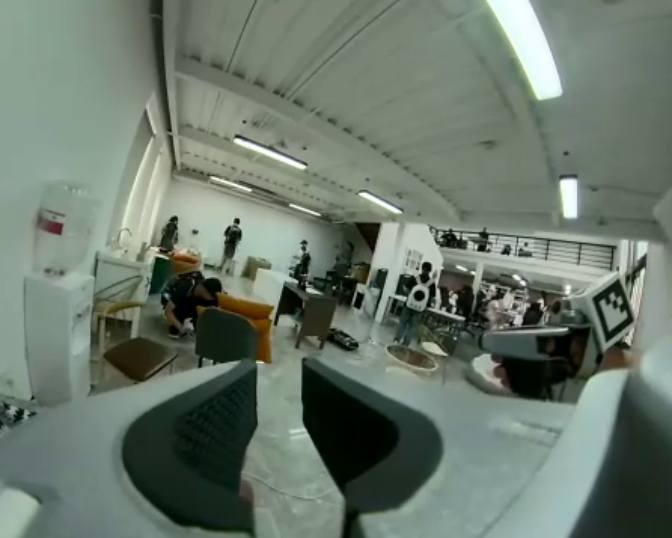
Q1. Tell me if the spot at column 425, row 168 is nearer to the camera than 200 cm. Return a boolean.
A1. False

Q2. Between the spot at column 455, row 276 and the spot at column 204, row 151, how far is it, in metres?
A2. Approximately 6.153 m

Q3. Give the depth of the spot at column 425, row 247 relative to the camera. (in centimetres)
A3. Approximately 512.6 cm

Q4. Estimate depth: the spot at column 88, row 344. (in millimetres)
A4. Approximately 866 mm

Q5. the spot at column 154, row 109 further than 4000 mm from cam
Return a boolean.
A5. False

